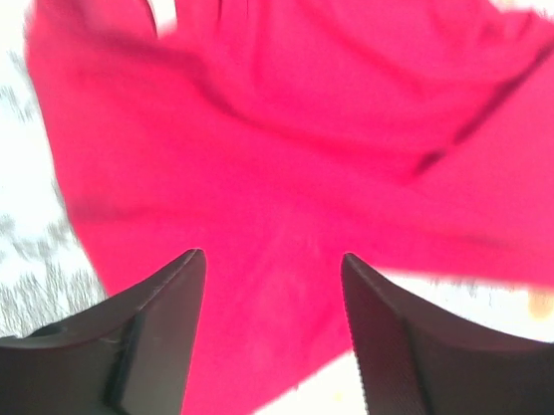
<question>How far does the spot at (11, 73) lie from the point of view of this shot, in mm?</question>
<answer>231</answer>
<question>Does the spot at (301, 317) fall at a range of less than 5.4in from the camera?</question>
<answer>no</answer>
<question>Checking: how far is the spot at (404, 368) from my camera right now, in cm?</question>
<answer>7.6</answer>
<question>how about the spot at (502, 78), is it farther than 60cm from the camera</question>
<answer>no</answer>
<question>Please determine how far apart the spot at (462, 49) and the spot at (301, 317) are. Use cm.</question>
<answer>26.5</answer>
